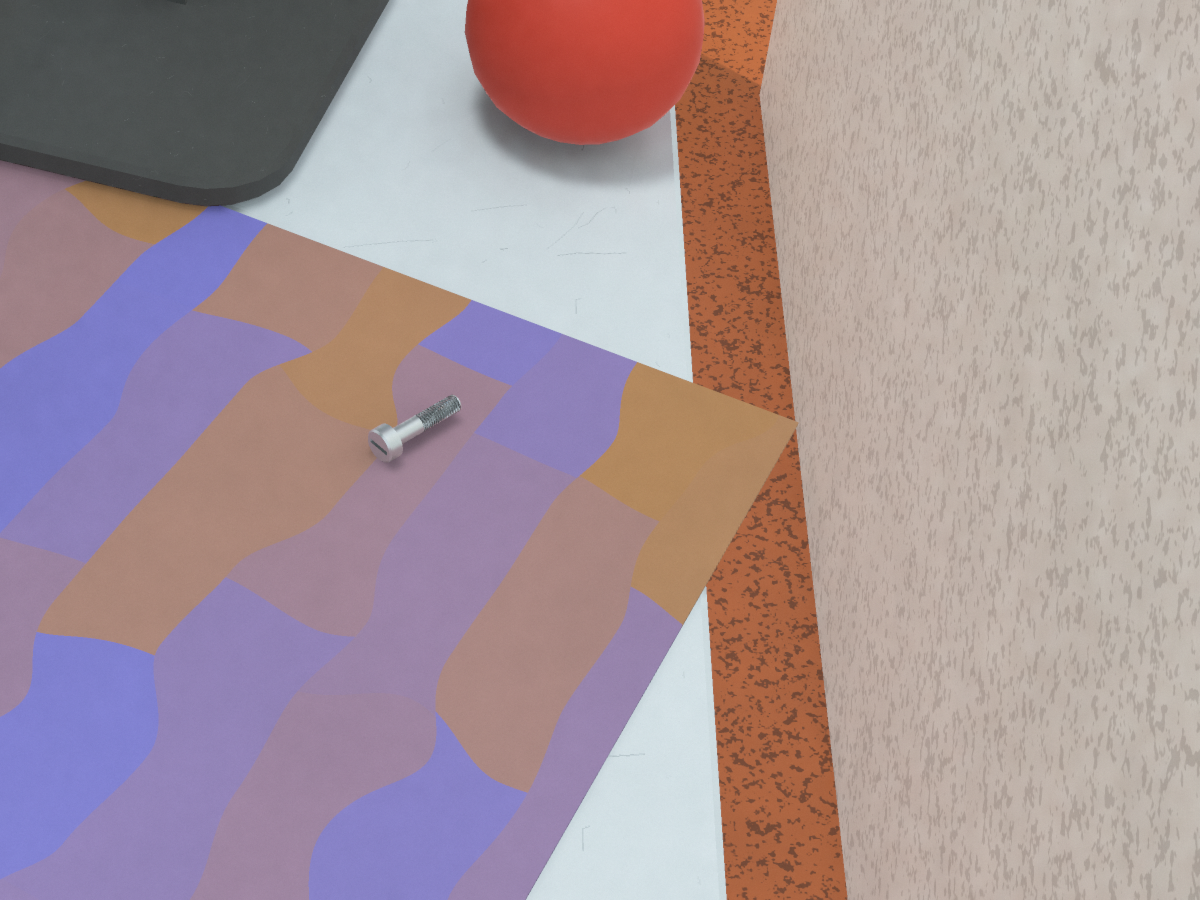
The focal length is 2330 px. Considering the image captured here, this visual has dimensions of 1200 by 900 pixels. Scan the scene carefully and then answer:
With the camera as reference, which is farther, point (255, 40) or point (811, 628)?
point (811, 628)

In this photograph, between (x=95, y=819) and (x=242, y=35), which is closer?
(x=95, y=819)

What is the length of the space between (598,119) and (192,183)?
11.9cm

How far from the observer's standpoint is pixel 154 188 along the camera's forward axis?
26.22 inches

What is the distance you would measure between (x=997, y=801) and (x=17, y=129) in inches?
25.47

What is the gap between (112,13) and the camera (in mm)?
716

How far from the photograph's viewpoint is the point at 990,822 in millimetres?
1148

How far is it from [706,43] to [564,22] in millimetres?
1513

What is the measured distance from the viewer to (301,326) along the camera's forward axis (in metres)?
0.638

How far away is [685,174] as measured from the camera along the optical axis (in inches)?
78.97

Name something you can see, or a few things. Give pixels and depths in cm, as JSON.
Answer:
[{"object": "bolt", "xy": [394, 437], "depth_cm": 59.8}]

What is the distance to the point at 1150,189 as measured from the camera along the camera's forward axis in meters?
0.961

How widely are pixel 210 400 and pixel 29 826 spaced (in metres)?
0.141

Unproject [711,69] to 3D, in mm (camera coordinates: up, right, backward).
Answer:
(346, 102, -2122)

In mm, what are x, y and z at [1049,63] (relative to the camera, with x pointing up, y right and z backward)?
(187, 218, -1129)

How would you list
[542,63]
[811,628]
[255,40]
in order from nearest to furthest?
[542,63]
[255,40]
[811,628]

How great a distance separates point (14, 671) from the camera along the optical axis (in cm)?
54.2

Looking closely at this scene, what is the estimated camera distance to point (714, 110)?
207.7 cm
